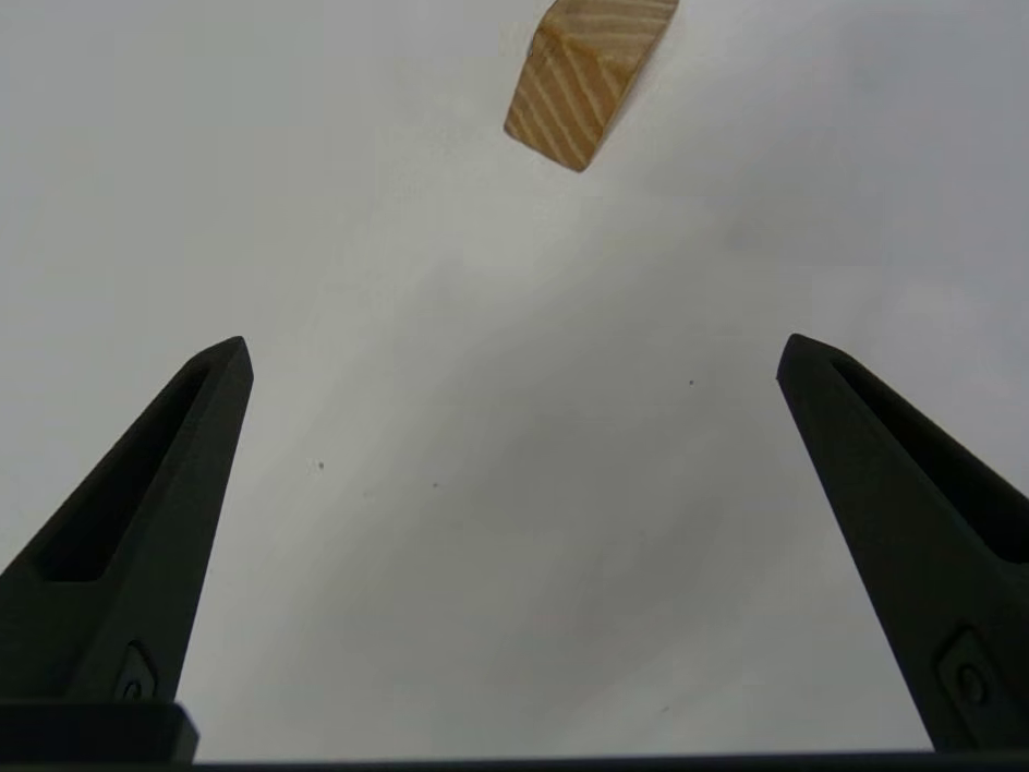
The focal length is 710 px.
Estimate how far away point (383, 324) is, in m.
0.21
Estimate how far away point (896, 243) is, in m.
0.18
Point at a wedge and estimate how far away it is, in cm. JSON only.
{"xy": [589, 75], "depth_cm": 16.6}
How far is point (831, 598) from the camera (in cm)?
20.8
